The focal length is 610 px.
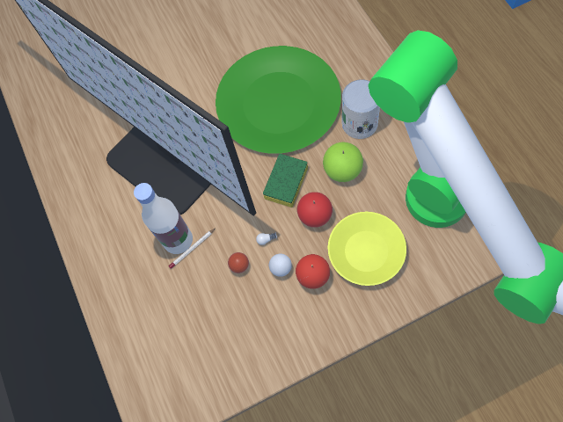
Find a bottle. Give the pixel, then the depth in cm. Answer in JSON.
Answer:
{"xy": [164, 220], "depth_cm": 104.9}

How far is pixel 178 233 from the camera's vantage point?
3.643 feet

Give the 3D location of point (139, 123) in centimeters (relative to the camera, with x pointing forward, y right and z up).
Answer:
(115.0, -26.7, 16.5)

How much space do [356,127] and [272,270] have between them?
1.085ft

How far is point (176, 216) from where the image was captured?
1.076 metres

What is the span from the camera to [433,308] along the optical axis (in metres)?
1.103

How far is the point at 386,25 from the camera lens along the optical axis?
7.021 ft

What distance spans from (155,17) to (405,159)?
2.205 ft

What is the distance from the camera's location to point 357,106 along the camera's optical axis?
1.151m

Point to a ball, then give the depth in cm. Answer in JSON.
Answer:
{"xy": [280, 265], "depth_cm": 111.6}

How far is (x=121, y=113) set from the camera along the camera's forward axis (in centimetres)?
118.9

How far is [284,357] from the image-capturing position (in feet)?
3.586

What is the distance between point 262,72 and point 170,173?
302 mm

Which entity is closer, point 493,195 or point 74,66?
point 493,195

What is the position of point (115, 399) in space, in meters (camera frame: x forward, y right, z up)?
(1.091, -0.296, -0.337)

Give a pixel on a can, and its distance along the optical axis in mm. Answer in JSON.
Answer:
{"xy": [359, 110], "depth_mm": 1149}

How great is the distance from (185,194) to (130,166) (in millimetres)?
136

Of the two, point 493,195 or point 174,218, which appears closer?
point 493,195

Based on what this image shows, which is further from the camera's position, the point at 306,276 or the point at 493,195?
the point at 306,276

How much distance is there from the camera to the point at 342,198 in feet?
3.941
